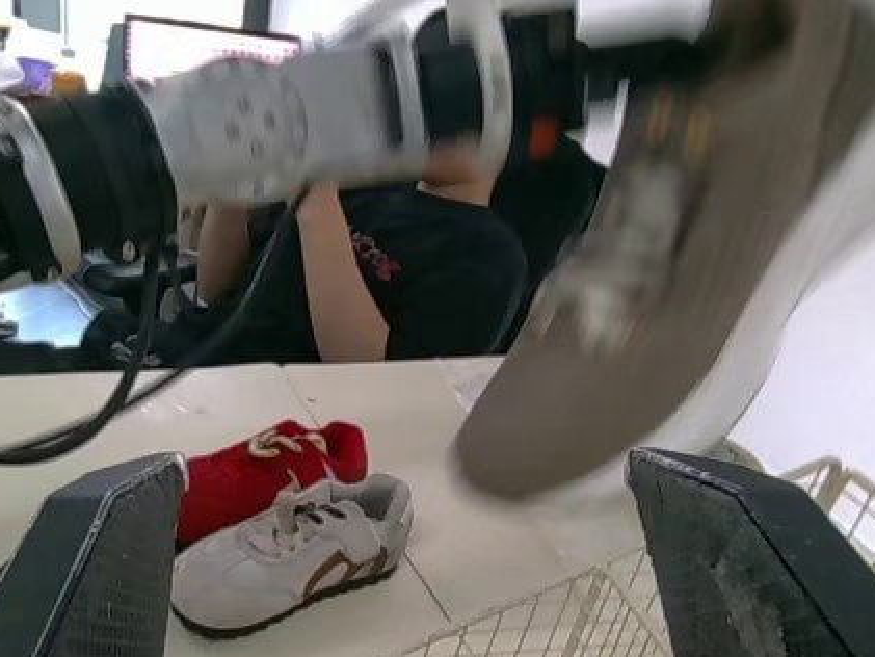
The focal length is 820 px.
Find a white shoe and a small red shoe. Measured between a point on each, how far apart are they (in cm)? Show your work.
White shoe: pixel (329, 539), depth: about 49.2 cm
Small red shoe: pixel (237, 479), depth: about 54.8 cm
Gap in the image plane: about 7.2 cm
Depth gap = 54.8 - 49.2 = 5.6 cm
Total distance = sqrt(gap in the image plane^2 + depth gap^2) = sqrt(7.2^2 + 5.6^2) = 9.1 cm
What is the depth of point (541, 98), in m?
0.316
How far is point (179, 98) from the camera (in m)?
0.297
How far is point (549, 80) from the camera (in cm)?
31.3
